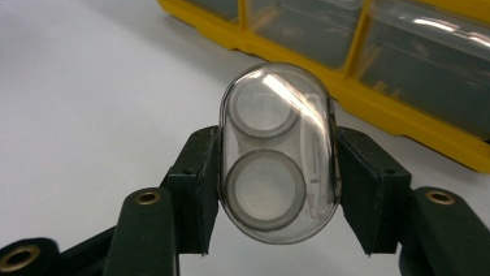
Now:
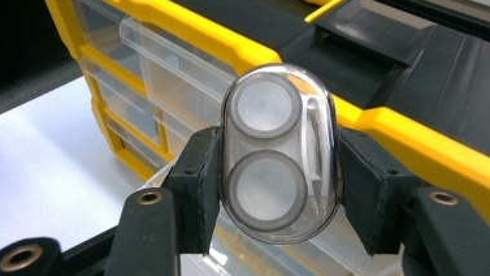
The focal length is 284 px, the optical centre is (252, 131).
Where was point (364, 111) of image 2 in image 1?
out of view
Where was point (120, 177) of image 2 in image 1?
[171, 32]
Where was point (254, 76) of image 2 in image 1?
moved
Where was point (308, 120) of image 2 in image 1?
moved
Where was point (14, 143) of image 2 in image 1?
[47, 9]
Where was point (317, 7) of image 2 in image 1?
out of view
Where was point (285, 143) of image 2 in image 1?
moved
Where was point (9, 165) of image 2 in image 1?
[41, 27]
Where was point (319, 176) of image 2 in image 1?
moved
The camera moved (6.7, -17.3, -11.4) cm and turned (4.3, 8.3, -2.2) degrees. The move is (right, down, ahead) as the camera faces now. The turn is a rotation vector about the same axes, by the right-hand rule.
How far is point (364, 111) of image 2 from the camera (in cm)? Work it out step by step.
In image 1: out of view, so can't triangulate
Depth ≈ 14.9 cm
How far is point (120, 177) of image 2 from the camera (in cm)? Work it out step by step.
In image 1: (171, 32)
Lens distortion: small
Corrected for the turn = (171, 32) rotated by (-4.3, -8.3, 2.2) degrees = (131, 47)
Disparity in y = 47 - 177 = -130 px
Pixels from centre = 47 - 131 = -84 px
Depth = (focal length * move down - pixels from centre * move ahead) / disparity = (284 * (-17.3) - (-84) * (-11.4)) / (-130) = (-4913.2 - 957.6) / (-130) = -5870.8 / (-130) = 45.2 cm
